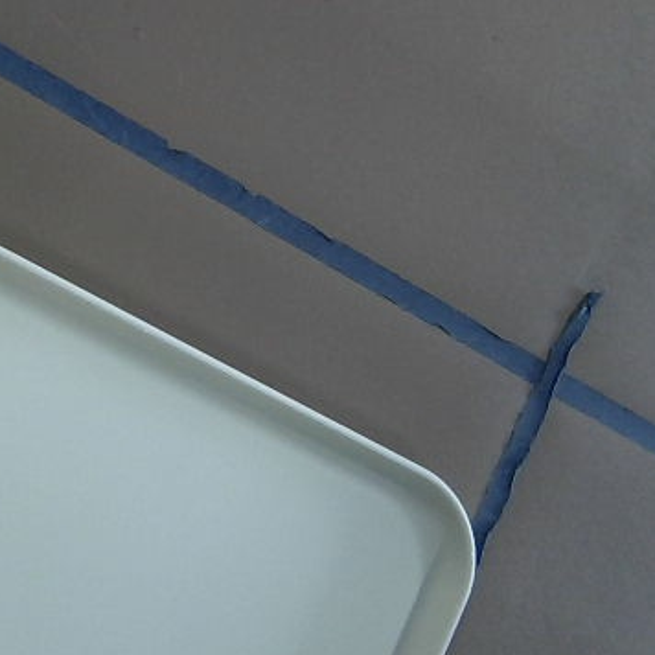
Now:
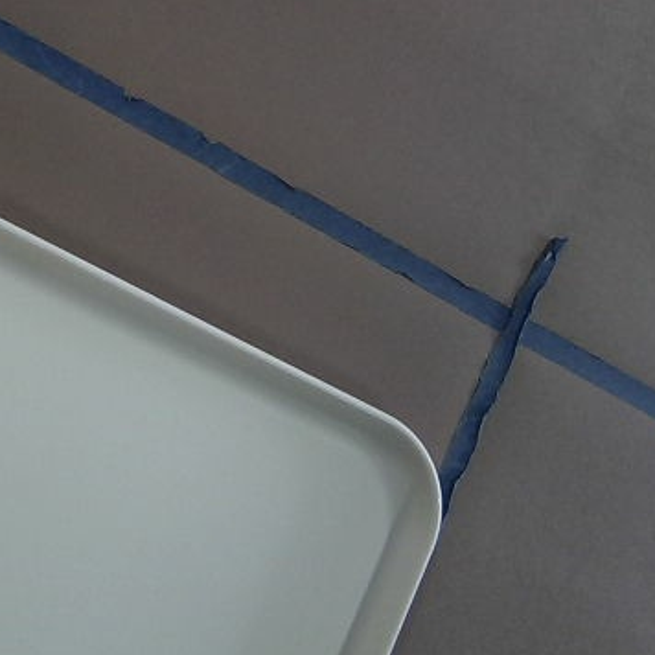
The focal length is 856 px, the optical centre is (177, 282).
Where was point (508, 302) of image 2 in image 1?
[543, 356]
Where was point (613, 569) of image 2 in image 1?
[643, 624]
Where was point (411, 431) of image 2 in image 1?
[444, 483]
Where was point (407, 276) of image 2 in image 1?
[442, 329]
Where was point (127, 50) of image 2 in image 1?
[171, 102]
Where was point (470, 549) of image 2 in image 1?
[501, 602]
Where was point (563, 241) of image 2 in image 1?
[598, 296]
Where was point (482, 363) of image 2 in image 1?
[516, 416]
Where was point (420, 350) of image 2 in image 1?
[454, 402]
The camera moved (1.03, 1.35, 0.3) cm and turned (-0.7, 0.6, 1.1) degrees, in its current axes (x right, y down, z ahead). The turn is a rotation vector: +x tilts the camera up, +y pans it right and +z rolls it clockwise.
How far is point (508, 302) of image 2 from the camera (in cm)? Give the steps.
Match in image 1: (543, 356)
Lens distortion: small
Without the rotation = (543, 356) rotated by (0.7, -0.6, -1.1) degrees = (533, 338)
Disparity in y = 338 − 302 = 36 px
Pixels from centre = 338 − 282 = 56 px
Depth = (focal length × move down − pixels from centre × move ahead) / disparity = (856 × 1.35 − 56 × 0.3) / 36 = (1155.6 − 16.8) / 36 = 1138.8 / 36 = 31.6 cm
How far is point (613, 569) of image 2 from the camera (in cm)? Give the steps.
Match in image 1: (643, 624)
Lens distortion: small
Without the rotation = (643, 624) rotated by (0.7, -0.6, -1.1) degrees = (636, 601)
Disparity in y = 601 − 569 = 32 px
Pixels from centre = 601 − 282 = 319 px
Depth = (focal length × move down − pixels from centre × move ahead) / disparity = (856 × 1.35 − 319 × 0.3) / 32 = (1155.6 − 95.7) / 32 = 1059.9 / 32 = 33.1 cm
